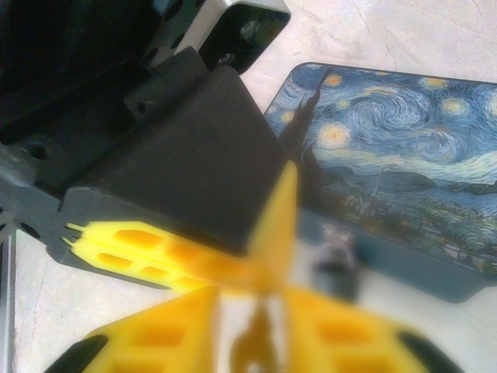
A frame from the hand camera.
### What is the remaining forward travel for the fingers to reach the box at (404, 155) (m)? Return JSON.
{"estimate_m": 0.110}

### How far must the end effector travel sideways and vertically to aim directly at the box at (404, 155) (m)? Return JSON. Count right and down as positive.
{"right_m": 0.097, "down_m": -0.007}

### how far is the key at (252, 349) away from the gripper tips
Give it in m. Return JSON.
{"estimate_m": 0.014}

